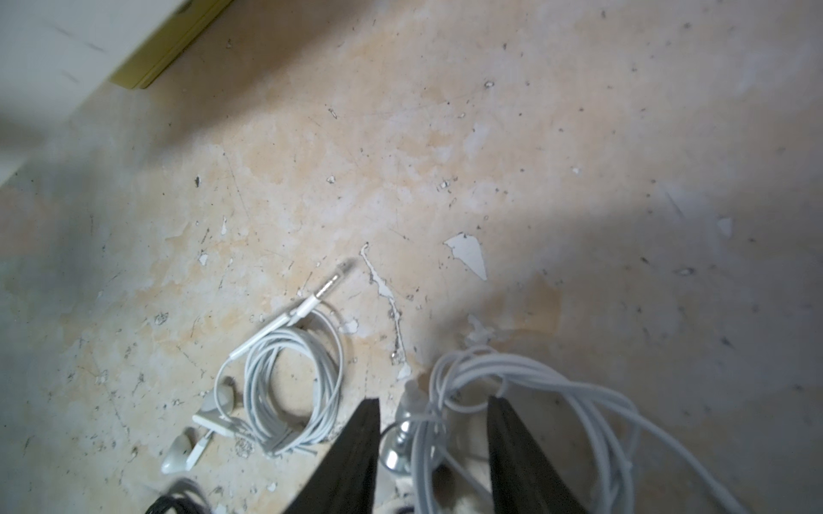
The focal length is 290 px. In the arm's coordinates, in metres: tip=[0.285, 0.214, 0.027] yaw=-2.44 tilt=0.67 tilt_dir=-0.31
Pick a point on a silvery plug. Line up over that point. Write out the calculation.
Silvery plug: pixel (398, 454)
Going straight down, the gripper lands at: (438, 401)
Gap right in the image: about -0.016 m
Gap up in the image: about -0.021 m
Image right, in the arm's axes = (cos(yaw), sin(yaw)) = (cos(-2.44), sin(-2.44)) = (-0.764, -0.645)
Image up, in the arm's axes = (-sin(yaw), cos(yaw)) = (0.645, -0.764)
Move = gap right * image right + gap up * image up = -0.016 * (-0.764, -0.645) + (-0.021) * (0.645, -0.764) = (-0.001, 0.026) m
Target = tip + move = (0.285, 0.214) + (-0.001, 0.026) = (0.284, 0.240) m
Distance to move = sqrt((-0.001)^2 + 0.026^2) = 0.026 m
Lined up before the move (within 0.02 m)? 0.026 >= 0.02, so no
